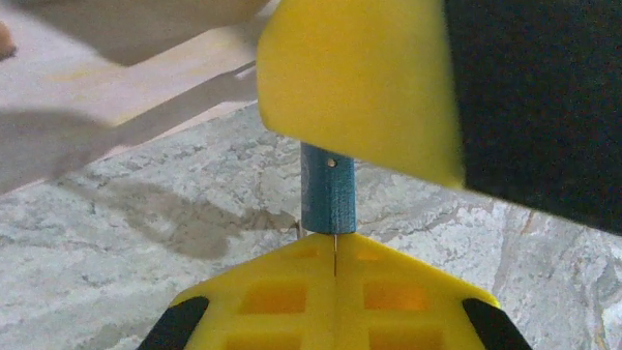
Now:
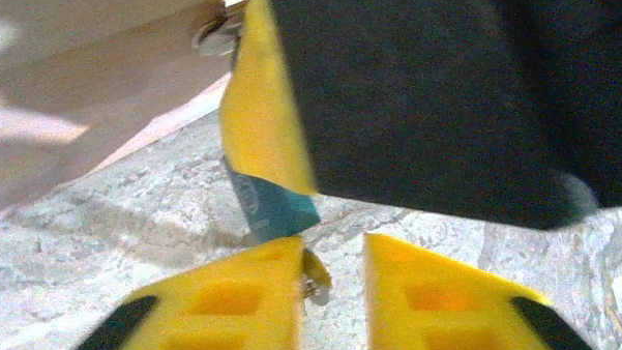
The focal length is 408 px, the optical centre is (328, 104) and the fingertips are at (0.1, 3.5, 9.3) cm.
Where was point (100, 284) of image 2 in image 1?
[152, 255]
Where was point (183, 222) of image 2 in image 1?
[235, 203]
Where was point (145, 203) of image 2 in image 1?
[199, 178]
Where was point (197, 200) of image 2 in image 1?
[249, 183]
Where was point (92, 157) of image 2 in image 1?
[151, 125]
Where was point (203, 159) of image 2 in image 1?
[257, 143]
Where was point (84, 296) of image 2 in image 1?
[135, 266]
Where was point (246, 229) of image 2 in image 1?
[295, 218]
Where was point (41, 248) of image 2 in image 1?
[95, 209]
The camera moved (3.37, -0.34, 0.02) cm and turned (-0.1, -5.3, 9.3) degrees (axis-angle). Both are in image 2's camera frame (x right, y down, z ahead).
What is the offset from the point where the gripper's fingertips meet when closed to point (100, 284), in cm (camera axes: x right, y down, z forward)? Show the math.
Match in image 1: (152, 255)
Lens distortion: small
With the camera's turn undone = (152, 255) rotated by (0.1, 5.3, -9.3) degrees = (220, 272)
Shift in x = 220 - 100 = 120 px
Pixels from centre = 220 - 328 = -108 px
Depth = (focal length × move right - pixels from centre × move ahead) / shift = (408 × 3.37 - (-108) × 0.02) / 120 = (1374.96 - (-2.16)) / 120 = 1377.12 / 120 = 11.5 cm
Right of the camera = (x - centre x) × depth / focal length = (100 - 328) × 11.5 / 408 = -6.4 cm
Down from the camera = (y - centre y) × depth / focal length = (284 - 104) × 11.5 / 408 = 5.1 cm
Offset = (right, down, depth) - fingertips = (-6.4, 5.1, 11.5) - (0.1, 3.5, 9.3) = (-6.5, 1.6, 2.2) cm
Between the fingers? no
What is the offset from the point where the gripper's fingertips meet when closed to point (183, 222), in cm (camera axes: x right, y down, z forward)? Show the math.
Match in image 1: (235, 203)
Lens distortion: small
With the camera's turn undone = (235, 203) rotated by (0.1, 5.3, -9.3) degrees = (291, 211)
Shift in x = 291 - 183 = 108 px
Pixels from centre = 291 - 328 = -37 px
Depth = (focal length × move right - pixels from centre × move ahead) / shift = (408 × 3.37 - (-37) × 0.02) / 108 = (1374.96 - (-0.74)) / 108 = 1375.7 / 108 = 12.7 cm
Right of the camera = (x - centre x) × depth / focal length = (183 - 328) × 12.7 / 408 = -4.5 cm
Down from the camera = (y - centre y) × depth / focal length = (222 - 104) × 12.7 / 408 = 3.7 cm
Offset = (right, down, depth) - fingertips = (-4.5, 3.7, 12.7) - (0.1, 3.5, 9.3) = (-4.6, 0.2, 3.4) cm
Between the fingers? no
